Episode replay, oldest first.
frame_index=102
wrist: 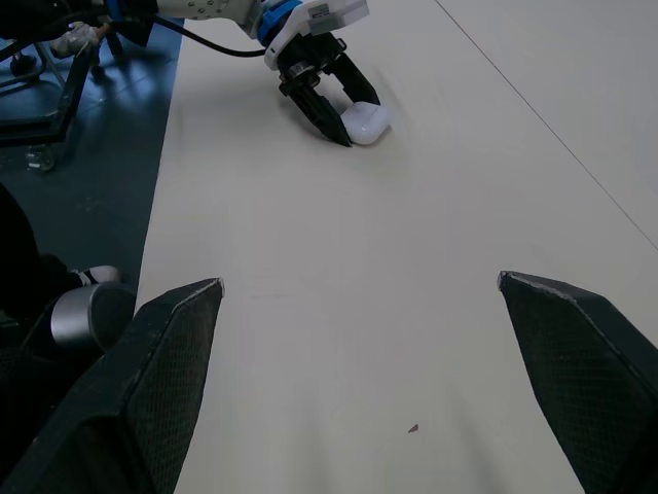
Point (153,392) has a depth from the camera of 6.3 cm.
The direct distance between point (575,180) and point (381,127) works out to 18.4 cm.
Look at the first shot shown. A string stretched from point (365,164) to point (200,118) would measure 19.2 cm.
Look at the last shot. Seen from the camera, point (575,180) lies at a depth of 36.2 cm.
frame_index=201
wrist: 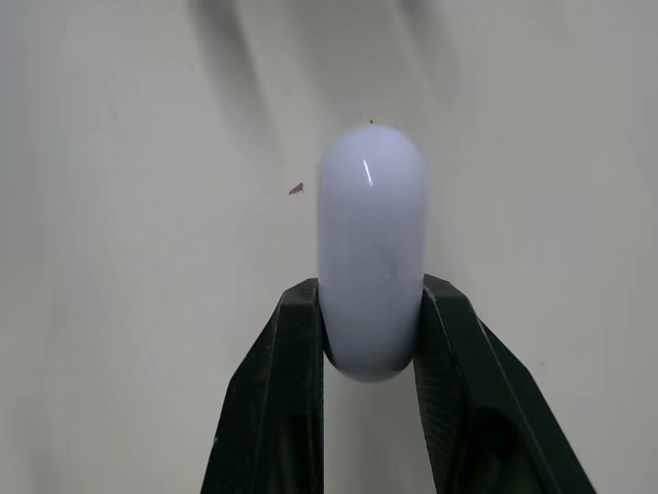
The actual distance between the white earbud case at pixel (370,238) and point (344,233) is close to 0.5 cm.
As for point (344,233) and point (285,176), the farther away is point (285,176).
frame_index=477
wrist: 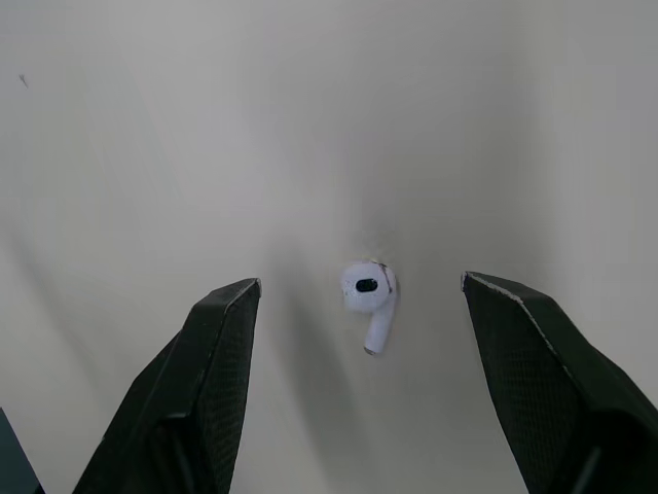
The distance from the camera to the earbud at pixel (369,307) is 12.3 cm.
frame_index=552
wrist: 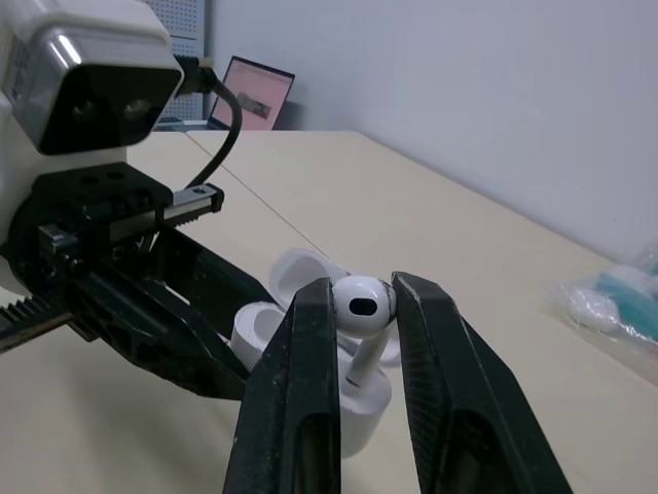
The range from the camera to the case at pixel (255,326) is 11.5 cm.
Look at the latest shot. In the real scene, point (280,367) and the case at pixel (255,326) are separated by 4.9 cm, point to point.
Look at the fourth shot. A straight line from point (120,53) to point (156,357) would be 8.6 cm long.
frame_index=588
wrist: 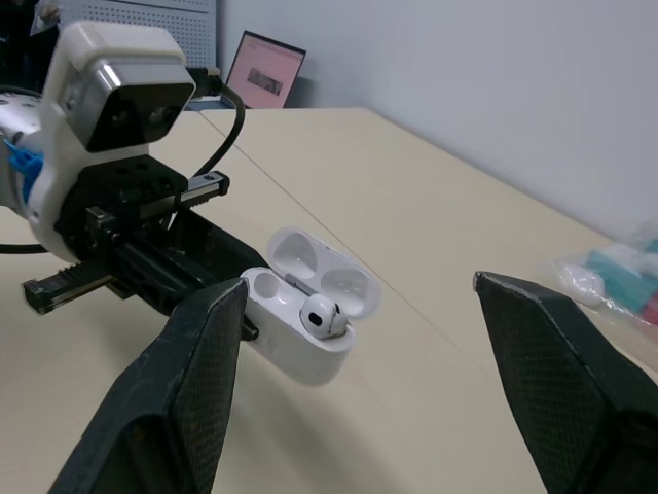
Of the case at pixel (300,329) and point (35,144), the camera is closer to the case at pixel (300,329).
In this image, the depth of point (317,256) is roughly 16.0 cm.
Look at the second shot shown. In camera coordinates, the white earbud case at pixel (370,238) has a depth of 7.1 cm.
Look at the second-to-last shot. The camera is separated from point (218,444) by 22.0 cm.
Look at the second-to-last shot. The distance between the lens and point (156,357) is 11.5 cm.
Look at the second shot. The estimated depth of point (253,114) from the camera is 16.2 cm.
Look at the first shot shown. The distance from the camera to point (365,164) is 37.5 cm.
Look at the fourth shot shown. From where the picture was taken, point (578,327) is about 39.3 cm away.
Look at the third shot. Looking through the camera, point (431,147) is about 11.0 cm away.
